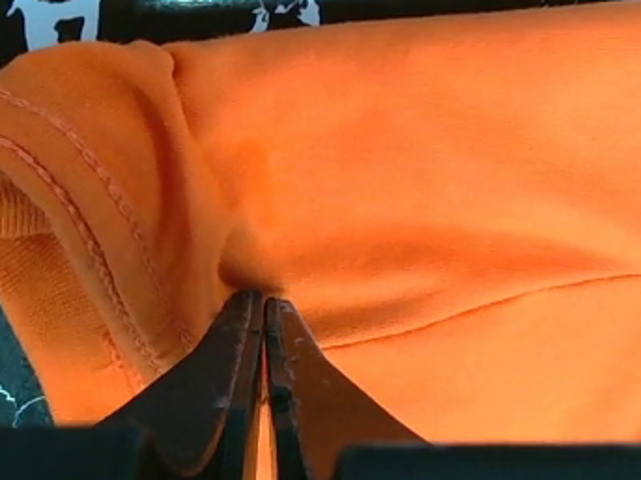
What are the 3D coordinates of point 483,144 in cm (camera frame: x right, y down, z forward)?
(3.1, -1.8, 14.2)

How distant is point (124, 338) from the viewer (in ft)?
0.389

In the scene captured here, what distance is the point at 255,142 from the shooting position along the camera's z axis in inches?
4.93

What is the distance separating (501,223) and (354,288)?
0.034 m

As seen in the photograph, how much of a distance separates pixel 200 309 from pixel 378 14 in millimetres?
61

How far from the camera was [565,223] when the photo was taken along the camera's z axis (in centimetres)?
16.0

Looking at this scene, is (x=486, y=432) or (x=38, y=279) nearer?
(x=38, y=279)

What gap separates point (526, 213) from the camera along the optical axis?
155mm

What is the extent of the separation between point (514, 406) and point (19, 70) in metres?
0.148

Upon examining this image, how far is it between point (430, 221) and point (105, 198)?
0.229 feet

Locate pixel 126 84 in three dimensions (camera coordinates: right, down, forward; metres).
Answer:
(-0.030, -0.024, 0.108)

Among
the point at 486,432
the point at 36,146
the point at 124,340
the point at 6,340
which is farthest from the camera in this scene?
the point at 486,432

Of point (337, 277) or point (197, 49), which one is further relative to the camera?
point (337, 277)

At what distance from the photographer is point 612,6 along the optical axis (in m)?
0.139

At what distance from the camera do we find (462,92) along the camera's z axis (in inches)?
5.26

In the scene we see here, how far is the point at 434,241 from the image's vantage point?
15.3 cm

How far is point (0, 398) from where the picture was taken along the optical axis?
147mm

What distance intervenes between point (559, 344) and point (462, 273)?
43 mm

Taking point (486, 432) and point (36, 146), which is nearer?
point (36, 146)

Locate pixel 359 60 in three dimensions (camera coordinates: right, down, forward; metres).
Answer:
(0.006, -0.030, 0.123)

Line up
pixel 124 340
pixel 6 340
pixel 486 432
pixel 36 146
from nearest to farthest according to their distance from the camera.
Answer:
pixel 36 146
pixel 124 340
pixel 6 340
pixel 486 432

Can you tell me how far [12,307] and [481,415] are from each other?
4.72 inches

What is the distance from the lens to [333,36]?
0.122m
